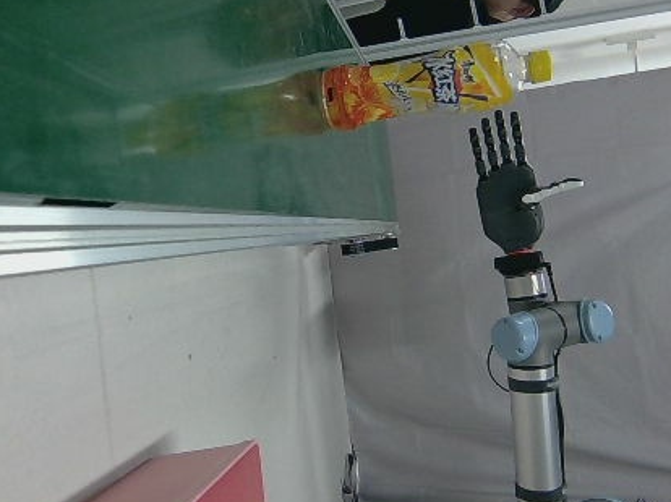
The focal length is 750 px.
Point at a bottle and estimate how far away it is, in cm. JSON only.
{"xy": [368, 99], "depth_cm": 80.1}
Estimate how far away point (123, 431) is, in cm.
68.3
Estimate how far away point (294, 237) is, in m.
0.546
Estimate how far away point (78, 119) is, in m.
0.229
